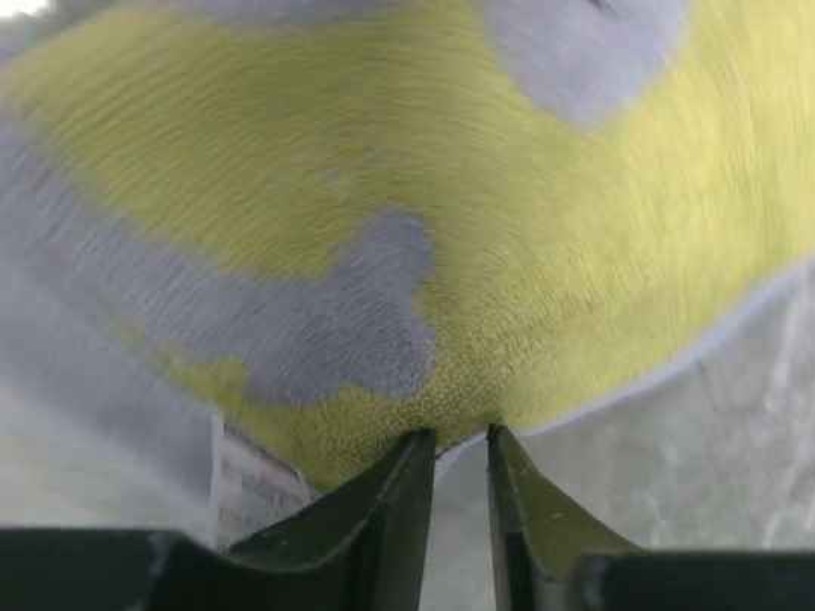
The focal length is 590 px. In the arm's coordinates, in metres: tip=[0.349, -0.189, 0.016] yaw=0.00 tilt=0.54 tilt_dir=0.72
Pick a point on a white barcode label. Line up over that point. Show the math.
White barcode label: pixel (257, 490)
Going straight down, the gripper lands at: (439, 409)
Error right in the image ≈ -0.050 m
Error up in the image ≈ -0.014 m
Image right, in the arm's axes = (cos(yaw), sin(yaw)) = (cos(0.00), sin(0.00)) = (1.000, 0.000)
Image up, in the arm's axes = (-sin(yaw), cos(yaw)) = (0.000, 1.000)
Move = error right × image right + error up × image up = -0.050 × (1.000, 0.000) + (-0.014) × (0.000, 1.000) = (-0.050, -0.014) m
Goal = tip + move = (0.349, -0.189) + (-0.050, -0.014) = (0.299, -0.203) m
Length of the move = √((-0.050)² + (-0.014)²) = 0.052 m
Lined up before moving (within 0.02 m)? 0.052 ≥ 0.02, so no
